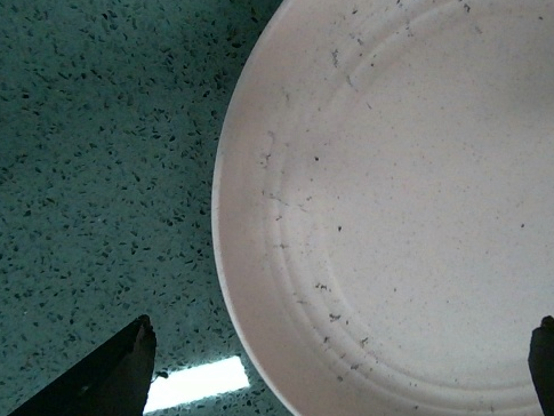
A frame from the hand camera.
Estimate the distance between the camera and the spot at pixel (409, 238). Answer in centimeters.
About 17.7 cm.
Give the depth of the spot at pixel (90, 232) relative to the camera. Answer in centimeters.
About 18.3 cm.
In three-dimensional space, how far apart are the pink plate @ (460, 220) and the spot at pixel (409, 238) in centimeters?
About 2.1 cm.
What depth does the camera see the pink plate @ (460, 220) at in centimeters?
About 17.5 cm.
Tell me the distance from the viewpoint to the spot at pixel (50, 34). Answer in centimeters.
About 17.3 cm.
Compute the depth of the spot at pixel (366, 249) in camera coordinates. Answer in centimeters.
About 17.8 cm.
